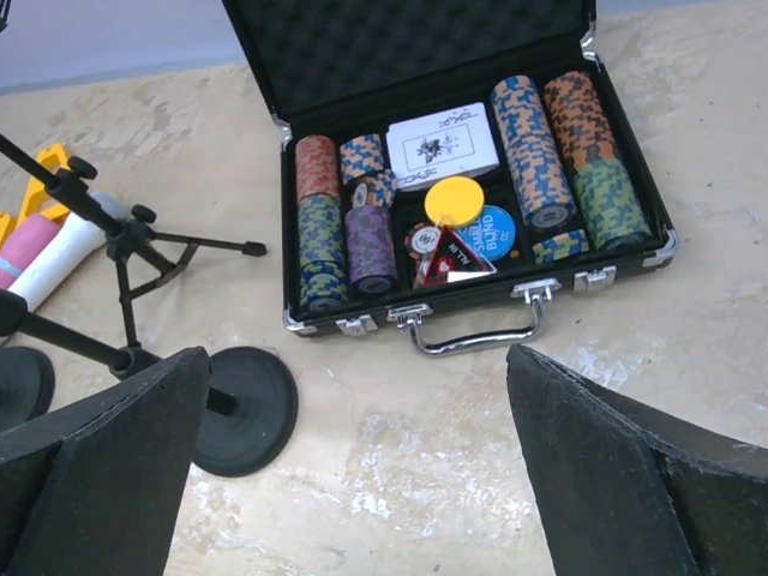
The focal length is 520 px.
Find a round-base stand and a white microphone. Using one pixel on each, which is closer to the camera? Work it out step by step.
Round-base stand: pixel (245, 437), depth ≈ 41.9 cm
White microphone: pixel (78, 239), depth ≈ 54.3 cm
Comparison: 41.9 < 54.3
Closer to the camera: round-base stand
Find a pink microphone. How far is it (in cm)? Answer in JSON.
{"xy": [29, 239], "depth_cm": 56.0}
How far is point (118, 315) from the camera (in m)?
0.530
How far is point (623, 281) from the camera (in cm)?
39.7
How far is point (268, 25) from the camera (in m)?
0.460
